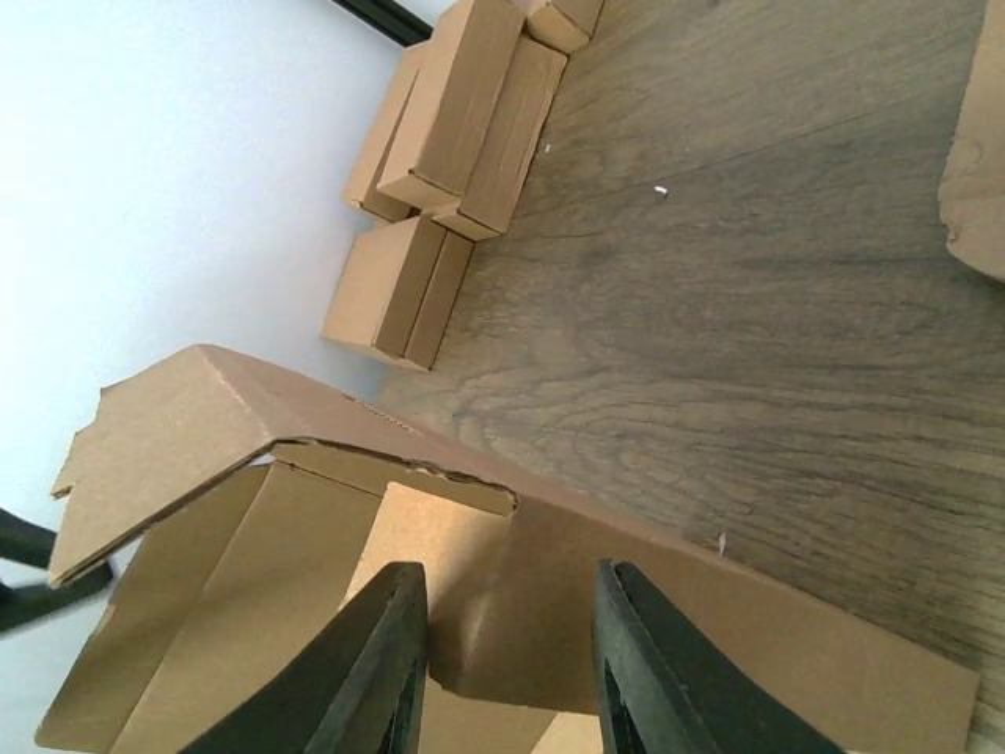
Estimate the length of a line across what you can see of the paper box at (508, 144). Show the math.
Actual span ≈ 18.9 cm
Endpoints: (463, 236), (554, 53)
Span in the image = √((554 - 463)² + (236 - 53)²) = 204 px
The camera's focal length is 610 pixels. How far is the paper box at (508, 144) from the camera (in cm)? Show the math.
Depth = focal length × actual span / span in the image = 610 × 18.9 / 204 = 56.5 cm
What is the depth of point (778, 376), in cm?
28.9
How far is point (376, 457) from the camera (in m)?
0.08
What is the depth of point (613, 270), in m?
0.42
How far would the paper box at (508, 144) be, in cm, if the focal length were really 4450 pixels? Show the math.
Depth = focal length × actual span / span in the image = 4450 × 18.9 / 204 = 412.3 cm
